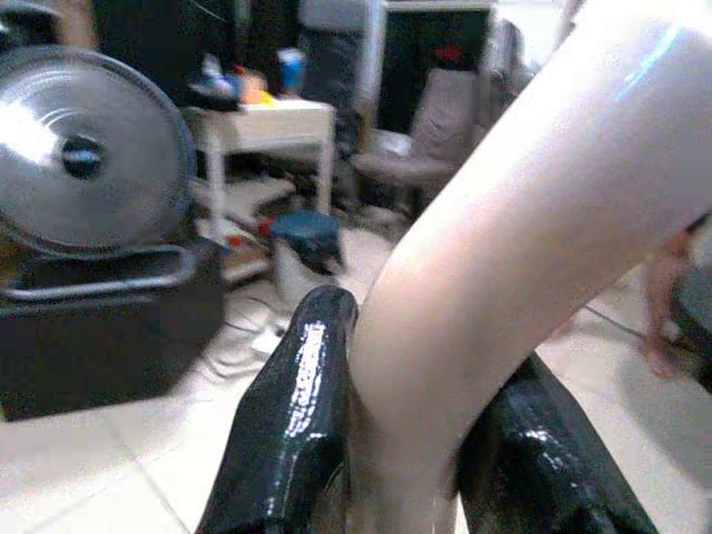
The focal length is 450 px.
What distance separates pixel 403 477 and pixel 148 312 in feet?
3.385

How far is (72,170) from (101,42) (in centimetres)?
31.2

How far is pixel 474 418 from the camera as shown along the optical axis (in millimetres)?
65

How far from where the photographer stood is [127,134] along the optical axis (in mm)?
938

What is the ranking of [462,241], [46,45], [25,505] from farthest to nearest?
1. [46,45]
2. [25,505]
3. [462,241]

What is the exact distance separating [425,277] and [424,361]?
1.2cm

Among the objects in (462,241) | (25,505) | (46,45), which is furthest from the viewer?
(46,45)

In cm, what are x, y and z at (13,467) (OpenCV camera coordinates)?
(-68.7, 41.3, 89.9)

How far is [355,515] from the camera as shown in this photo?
2.80 inches

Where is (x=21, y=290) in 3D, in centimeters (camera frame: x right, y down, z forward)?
(-69.9, 6.2, 93.1)

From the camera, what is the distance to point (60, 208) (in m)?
0.912

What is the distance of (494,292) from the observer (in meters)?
0.058

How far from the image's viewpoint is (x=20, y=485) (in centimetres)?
87.2

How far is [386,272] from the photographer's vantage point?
6.7 centimetres

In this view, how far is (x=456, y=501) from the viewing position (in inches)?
2.79

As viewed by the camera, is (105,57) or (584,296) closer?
(584,296)

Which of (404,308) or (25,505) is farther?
(25,505)

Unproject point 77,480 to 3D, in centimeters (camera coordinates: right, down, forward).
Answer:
(-55.8, 43.5, 89.1)

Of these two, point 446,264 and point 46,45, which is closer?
point 446,264

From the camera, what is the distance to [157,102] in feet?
3.147

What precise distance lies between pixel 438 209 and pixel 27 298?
1108mm

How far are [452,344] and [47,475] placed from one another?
1.122 metres

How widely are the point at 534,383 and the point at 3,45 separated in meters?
1.364
